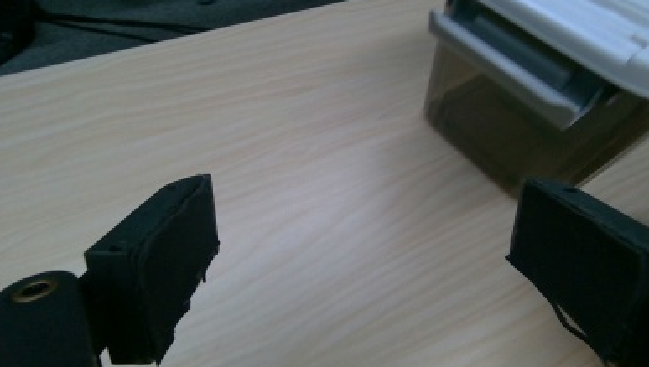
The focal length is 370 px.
Operator: I'm checking: the point at column 9, row 29 further than 100 cm from the camera? Yes or no?
Robot: yes
Operator: How much farther from the camera is the point at column 67, row 0 than the point at column 349, row 325 in cm? Number only.
Robot: 125.3
Operator: Seen from the camera, which is farther off, the point at column 557, row 215 or the point at column 425, row 327?
Robot: point at column 425, row 327
Operator: Estimate the real-world distance between the point at column 425, row 327 and the point at column 275, row 357. [cm] Number only.
Robot: 8.5
